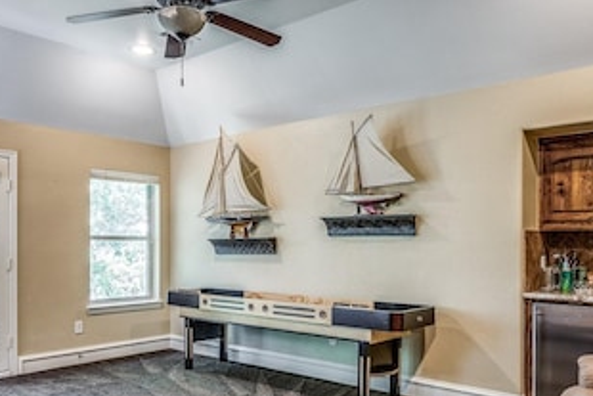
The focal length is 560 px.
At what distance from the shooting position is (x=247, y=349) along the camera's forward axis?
582 cm

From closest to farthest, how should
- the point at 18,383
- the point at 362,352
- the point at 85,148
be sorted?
the point at 362,352 < the point at 18,383 < the point at 85,148

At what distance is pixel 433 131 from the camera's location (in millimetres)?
4666

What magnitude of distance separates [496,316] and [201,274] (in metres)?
3.42

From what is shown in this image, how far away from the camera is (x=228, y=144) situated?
6091 mm

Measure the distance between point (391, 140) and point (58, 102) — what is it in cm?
329

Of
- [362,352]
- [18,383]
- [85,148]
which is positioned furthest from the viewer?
[85,148]

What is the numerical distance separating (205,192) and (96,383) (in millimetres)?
2283

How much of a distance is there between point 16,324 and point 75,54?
8.74 ft

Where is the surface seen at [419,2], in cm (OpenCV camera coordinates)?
(87, -136, 411)

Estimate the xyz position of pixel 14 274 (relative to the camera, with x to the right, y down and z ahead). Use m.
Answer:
(-2.74, 0.76, 5.36)

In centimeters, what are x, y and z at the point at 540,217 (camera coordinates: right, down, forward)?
(190, 17, 439)

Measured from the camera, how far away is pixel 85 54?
5.56m

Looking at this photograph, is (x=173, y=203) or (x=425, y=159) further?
(x=173, y=203)

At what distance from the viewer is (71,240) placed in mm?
5872

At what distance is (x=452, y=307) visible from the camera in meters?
4.47

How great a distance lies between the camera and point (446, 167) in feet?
15.0

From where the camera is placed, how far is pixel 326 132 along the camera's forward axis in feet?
17.5

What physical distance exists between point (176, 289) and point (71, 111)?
2174 mm

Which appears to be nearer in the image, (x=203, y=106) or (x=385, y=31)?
(x=385, y=31)

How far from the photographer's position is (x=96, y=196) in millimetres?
6206

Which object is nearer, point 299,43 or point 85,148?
point 299,43

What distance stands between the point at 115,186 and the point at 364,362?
12.0ft
